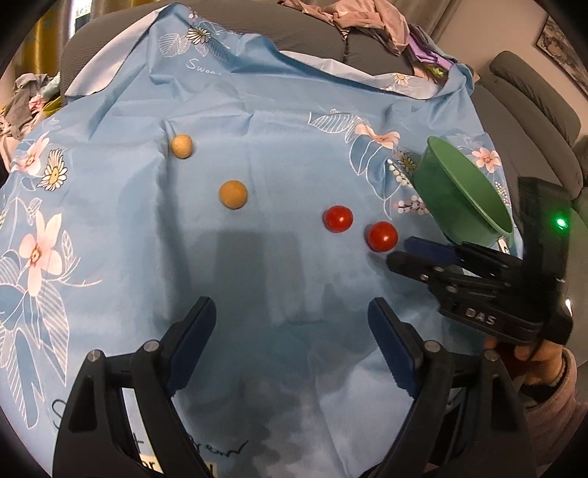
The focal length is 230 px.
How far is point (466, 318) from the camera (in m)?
0.10
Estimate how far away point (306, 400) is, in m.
0.12
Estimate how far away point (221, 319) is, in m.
0.15
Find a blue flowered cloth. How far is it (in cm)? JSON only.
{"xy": [117, 231], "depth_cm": 15.1}
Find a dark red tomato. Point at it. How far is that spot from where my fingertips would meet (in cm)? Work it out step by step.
Where the fingertips would meet: pixel (294, 299), depth ≈ 13.1 cm
Dark red tomato: pixel (337, 218), depth ≈ 20.9 cm
Forward = object depth - fingertip depth = 20.9 - 13.1 = 7.8 cm
Right of the fingertips ≈ 4.1 cm
Down from the fingertips ≈ -5.6 cm
Total distance = √(forward² + right² + down²) = √(7.8² + 4.1² + (-5.6)²) = 10.4 cm
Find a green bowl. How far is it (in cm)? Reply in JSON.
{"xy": [464, 203], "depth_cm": 21.6}
